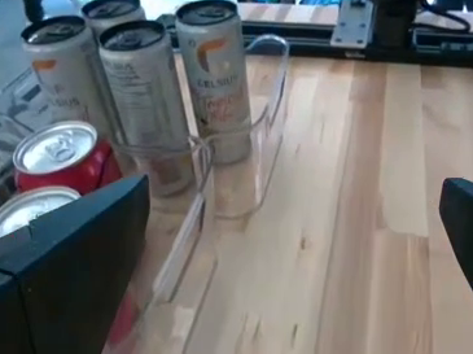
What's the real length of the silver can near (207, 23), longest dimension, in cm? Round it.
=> 16 cm.
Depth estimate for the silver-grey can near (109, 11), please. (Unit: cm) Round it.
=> 38 cm.
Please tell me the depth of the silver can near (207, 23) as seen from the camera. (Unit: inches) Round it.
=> 14 in.
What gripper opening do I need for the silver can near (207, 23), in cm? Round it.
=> 5 cm.
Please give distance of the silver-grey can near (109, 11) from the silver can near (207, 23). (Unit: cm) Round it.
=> 10 cm.
